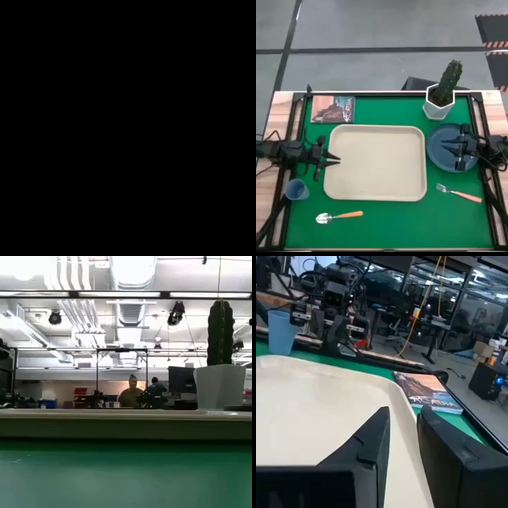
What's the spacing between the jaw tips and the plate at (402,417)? Distance is 359 millimetres.
